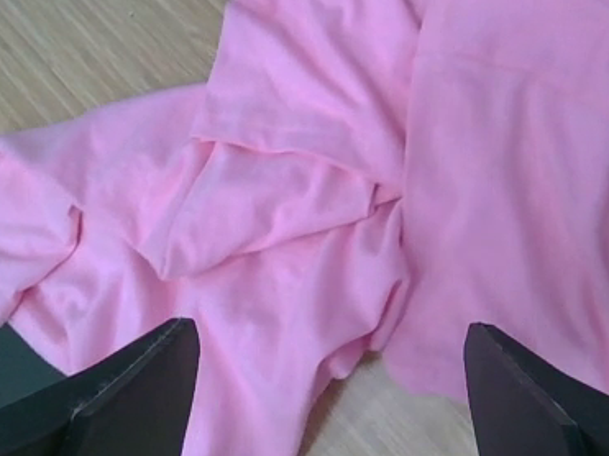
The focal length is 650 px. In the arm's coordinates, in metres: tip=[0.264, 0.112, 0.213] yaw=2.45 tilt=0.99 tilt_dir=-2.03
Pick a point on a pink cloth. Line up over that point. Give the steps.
Pink cloth: at (432, 140)
Going straight down, the gripper lands at: (458, 322)
Offset right in the picture ≈ -0.010 m
Offset up in the picture ≈ 0.092 m
Picture right, in the arm's axes = (cos(yaw), sin(yaw)) = (cos(2.45), sin(2.45)) = (-0.770, 0.638)
Picture up, in the arm's axes = (-sin(yaw), cos(yaw)) = (-0.638, -0.770)
Move = offset right × picture right + offset up × picture up = -0.010 × (-0.770, 0.638) + 0.092 × (-0.638, -0.770) = (-0.051, -0.077) m
Target = tip + move = (0.264, 0.112) + (-0.051, -0.077) = (0.213, 0.035) m
Distance to move = √((-0.051)² + (-0.077)²) = 0.092 m
Already lined up (within 0.02 m)? 0.092 ≥ 0.02, so no
